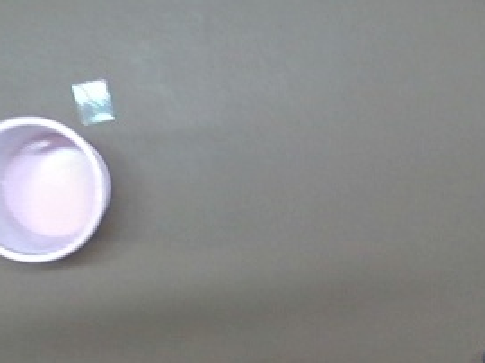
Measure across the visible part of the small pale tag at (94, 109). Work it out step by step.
Real span ~ 3.3 cm
Edge pixels: (89, 81), (97, 125)
Apparent span = sqrt((97 - 89)**2 + (125 - 81)**2) = 45 px
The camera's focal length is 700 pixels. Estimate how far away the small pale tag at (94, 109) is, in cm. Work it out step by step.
Depth = focal length * real span / apparent span = 700 * 3.3 / 45 = 51.3 cm
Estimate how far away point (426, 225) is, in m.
0.55
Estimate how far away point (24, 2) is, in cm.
51.1
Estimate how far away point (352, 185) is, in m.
0.54
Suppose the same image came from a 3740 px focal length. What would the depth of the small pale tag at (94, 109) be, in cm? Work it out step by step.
Depth = focal length * real span / apparent span = 3740 * 3.3 / 45 = 274.3 cm
